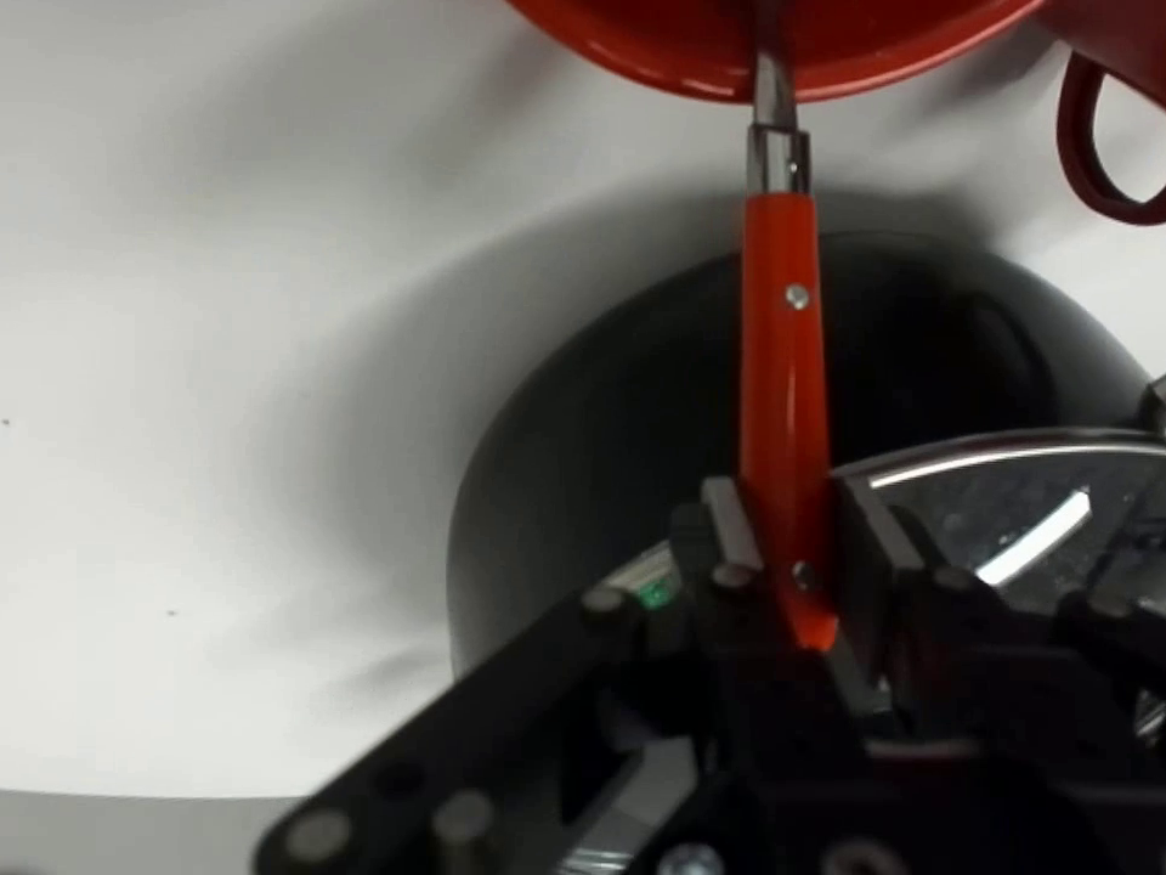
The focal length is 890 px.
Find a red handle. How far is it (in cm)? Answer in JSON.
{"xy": [785, 447], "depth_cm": 15.4}
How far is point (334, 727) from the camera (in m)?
0.42
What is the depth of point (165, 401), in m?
0.27
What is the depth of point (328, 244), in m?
0.24
